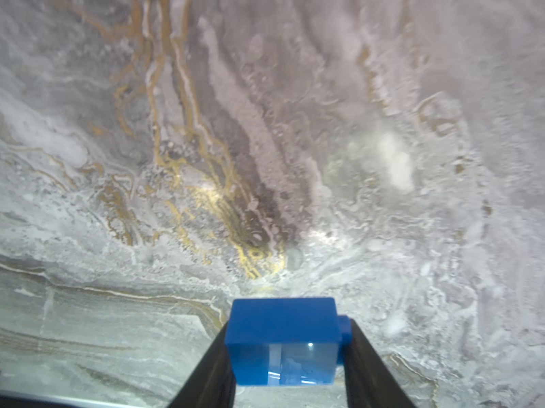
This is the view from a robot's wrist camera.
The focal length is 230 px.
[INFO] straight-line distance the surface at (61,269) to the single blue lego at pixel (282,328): 12 cm
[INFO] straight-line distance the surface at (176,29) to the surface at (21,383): 23 cm
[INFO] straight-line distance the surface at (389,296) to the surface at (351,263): 4 cm
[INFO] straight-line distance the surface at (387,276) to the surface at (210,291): 11 cm
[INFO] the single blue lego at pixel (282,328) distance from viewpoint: 8 cm
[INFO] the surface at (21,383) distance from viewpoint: 17 cm
